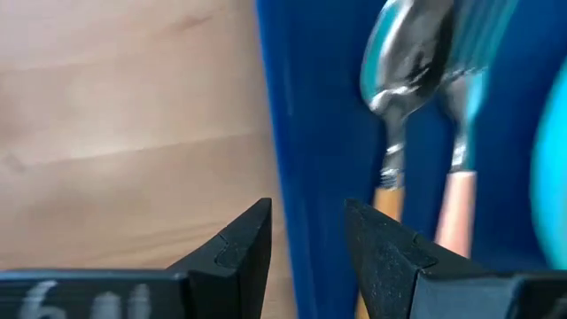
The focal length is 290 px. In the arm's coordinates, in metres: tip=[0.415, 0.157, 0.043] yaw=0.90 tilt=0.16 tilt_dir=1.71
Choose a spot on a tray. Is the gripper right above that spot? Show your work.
Tray: at (309, 133)
Going straight down, the gripper lands at: (295, 177)
Offset right in the picture ≈ 0.008 m
Offset up in the picture ≈ 0.024 m
Picture right, in the arm's axes = (cos(yaw), sin(yaw)) = (cos(0.90), sin(0.90)) = (0.622, 0.783)
Picture up, in the arm's axes = (-sin(yaw), cos(yaw)) = (-0.783, 0.622)
Move = offset right × picture right + offset up × picture up = 0.008 × (0.622, 0.783) + 0.024 × (-0.783, 0.622) = (-0.014, 0.021) m
New position = tip + move = (0.415, 0.157) + (-0.014, 0.021) = (0.401, 0.178) m
Length of the move = √((-0.014)² + 0.021²) = 0.025 m
Lined up (within 0.02 m)? 0.025 ≥ 0.02, so no
